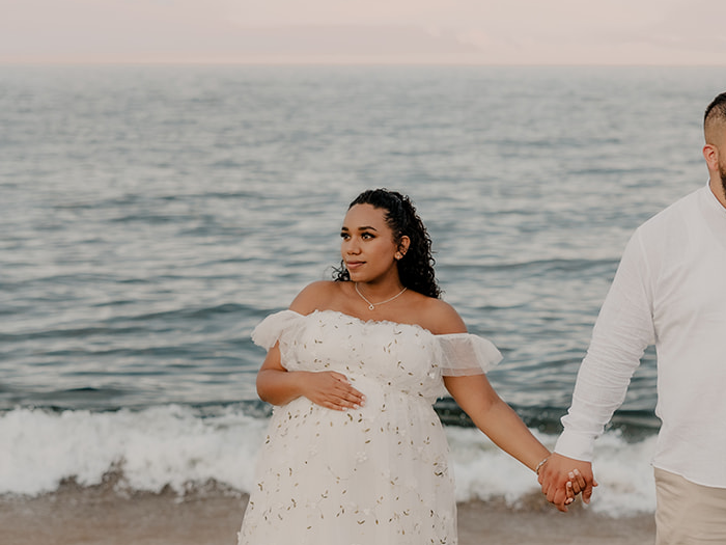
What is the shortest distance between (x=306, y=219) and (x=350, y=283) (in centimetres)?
1967

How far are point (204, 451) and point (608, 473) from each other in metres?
3.47

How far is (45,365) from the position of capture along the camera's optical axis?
14000mm

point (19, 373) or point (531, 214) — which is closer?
point (19, 373)

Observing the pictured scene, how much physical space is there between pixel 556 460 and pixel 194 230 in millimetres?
18930

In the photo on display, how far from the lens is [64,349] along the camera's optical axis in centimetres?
1461

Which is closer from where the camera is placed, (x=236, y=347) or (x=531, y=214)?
(x=236, y=347)

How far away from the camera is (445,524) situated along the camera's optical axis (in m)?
4.16

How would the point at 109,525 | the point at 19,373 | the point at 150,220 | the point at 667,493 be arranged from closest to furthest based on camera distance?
1. the point at 667,493
2. the point at 109,525
3. the point at 19,373
4. the point at 150,220

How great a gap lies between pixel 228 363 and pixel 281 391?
9.81 meters

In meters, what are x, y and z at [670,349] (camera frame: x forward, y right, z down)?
(3.74, 0.99, 0.25)

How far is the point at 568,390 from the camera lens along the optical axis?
12.7m

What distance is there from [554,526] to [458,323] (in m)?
4.83

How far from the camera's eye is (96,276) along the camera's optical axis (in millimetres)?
18481

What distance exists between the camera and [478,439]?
33.1 ft

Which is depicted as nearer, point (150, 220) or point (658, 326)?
point (658, 326)

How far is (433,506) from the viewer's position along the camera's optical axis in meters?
4.11

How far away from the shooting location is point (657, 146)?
36.4 meters

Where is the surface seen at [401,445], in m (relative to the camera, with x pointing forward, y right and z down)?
(4.08, 0.14, 0.60)

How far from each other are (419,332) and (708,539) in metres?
1.19

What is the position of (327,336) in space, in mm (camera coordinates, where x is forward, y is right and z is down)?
(4123, -118, 222)

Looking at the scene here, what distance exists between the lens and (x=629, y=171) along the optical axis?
3038 centimetres

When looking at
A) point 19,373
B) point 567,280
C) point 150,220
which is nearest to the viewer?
point 19,373
